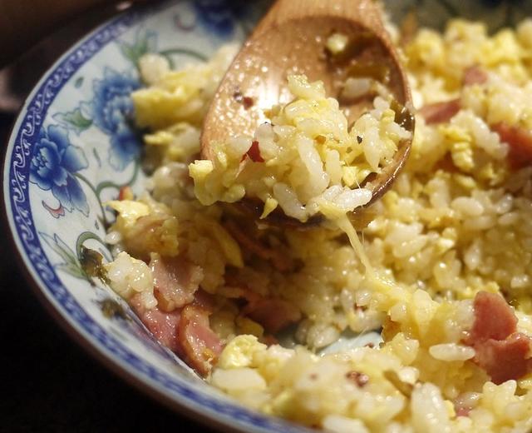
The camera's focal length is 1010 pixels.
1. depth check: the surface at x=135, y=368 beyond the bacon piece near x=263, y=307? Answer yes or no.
no
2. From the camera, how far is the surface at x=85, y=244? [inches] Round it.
around 8 in
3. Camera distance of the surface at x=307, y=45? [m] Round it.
around 0.25 m
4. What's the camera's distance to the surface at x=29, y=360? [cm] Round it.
around 22 cm
